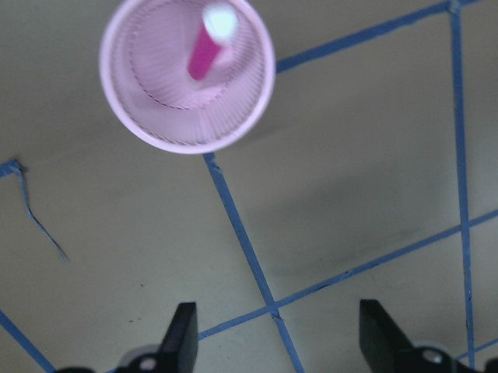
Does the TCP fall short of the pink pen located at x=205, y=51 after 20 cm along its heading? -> No.
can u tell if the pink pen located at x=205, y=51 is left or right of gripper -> Left.
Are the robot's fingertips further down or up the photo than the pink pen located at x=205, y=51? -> Down.
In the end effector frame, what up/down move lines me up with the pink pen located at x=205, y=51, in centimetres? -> Up by 13.2 cm.
